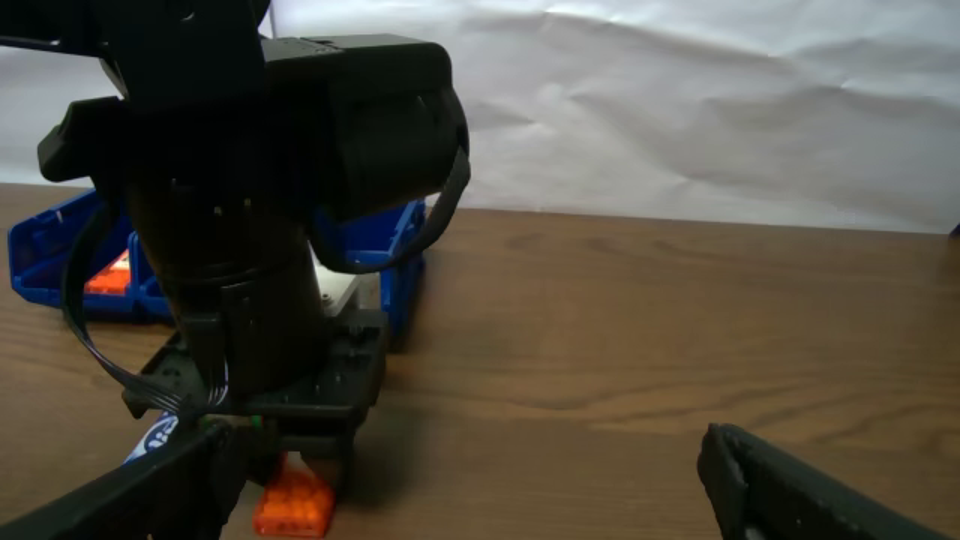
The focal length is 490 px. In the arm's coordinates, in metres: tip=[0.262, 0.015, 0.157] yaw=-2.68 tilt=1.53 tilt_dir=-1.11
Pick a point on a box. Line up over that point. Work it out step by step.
Box: pixel (293, 503)
Going straight down, the gripper lands: below the picture
Gap right in the picture ~ -0.093 m
Gap up in the picture ~ 0.084 m
Picture right, in the arm's axes = (cos(yaw), sin(yaw)) = (cos(-2.68), sin(-2.68)) = (-0.895, -0.445)
Picture up, in the arm's axes = (-sin(yaw), cos(yaw)) = (0.445, -0.895)
Move = gap right * picture right + gap up * picture up = -0.093 * (-0.895, -0.445) + 0.084 * (0.445, -0.895) = (0.121, -0.034) m
Target = tip + move = (0.262, 0.015) + (0.121, -0.034) = (0.383, -0.019) m
Length of the move = sqrt(0.121**2 + (-0.034)**2) = 0.126 m
Lined up before the move (within 0.02 m)? 0.126 >= 0.02, so no
